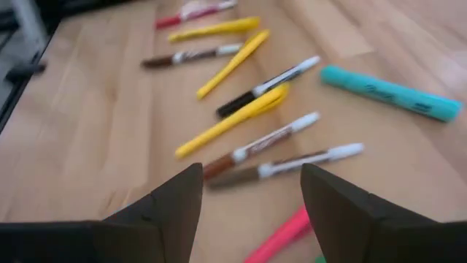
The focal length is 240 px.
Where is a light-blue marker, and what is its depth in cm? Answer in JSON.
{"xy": [432, 105], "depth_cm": 20.5}
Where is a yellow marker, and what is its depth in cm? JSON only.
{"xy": [273, 97], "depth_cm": 24.3}
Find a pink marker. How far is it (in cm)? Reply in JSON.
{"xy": [290, 231], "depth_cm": 17.1}
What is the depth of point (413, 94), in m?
0.213
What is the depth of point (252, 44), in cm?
30.3
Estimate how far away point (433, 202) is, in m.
0.173
